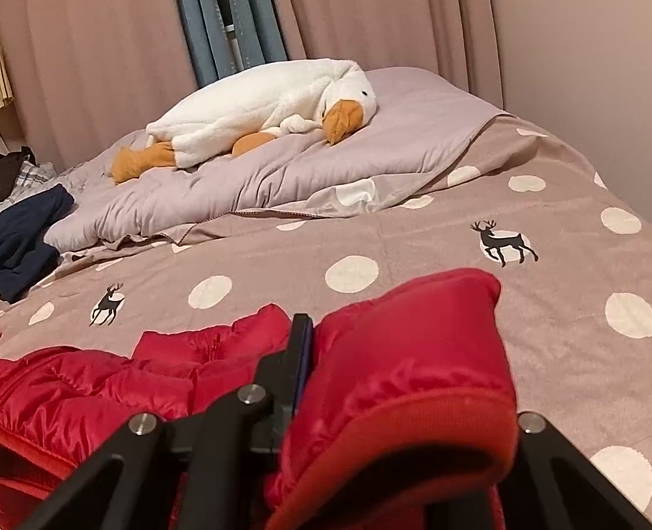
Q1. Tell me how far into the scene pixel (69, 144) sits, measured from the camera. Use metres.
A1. Maybe 1.336 m.

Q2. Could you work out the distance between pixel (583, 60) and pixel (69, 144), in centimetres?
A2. That's roughly 213.8 cm.

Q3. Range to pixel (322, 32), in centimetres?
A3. It's roughly 116.1 cm from the lens.

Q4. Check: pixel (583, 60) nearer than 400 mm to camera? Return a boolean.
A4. false

